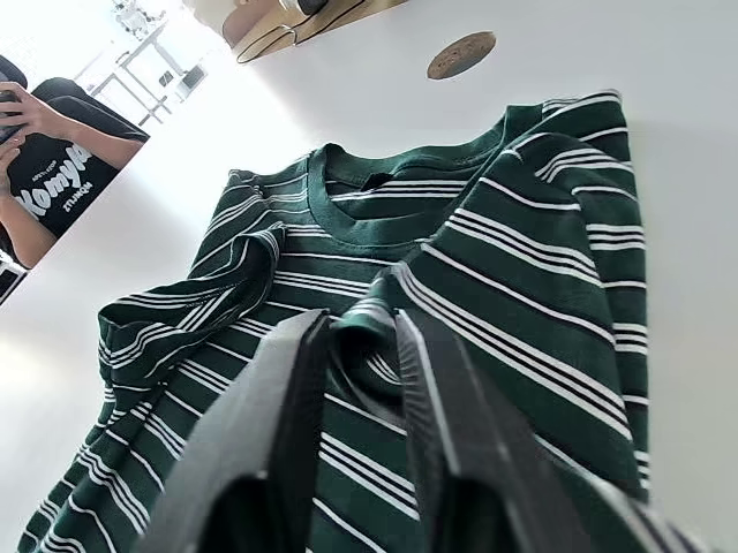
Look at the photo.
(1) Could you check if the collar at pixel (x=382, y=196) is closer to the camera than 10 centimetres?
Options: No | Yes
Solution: No
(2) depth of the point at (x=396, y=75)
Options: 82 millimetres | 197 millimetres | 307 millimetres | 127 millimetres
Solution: 307 millimetres
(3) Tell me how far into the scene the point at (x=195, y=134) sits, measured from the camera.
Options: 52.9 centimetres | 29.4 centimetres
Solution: 52.9 centimetres
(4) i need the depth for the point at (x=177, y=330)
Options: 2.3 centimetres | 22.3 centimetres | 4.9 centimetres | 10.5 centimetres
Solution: 22.3 centimetres
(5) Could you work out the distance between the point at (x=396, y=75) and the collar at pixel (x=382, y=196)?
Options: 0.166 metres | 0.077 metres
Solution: 0.166 metres
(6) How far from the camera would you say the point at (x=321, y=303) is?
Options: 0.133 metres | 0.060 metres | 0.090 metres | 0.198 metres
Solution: 0.198 metres
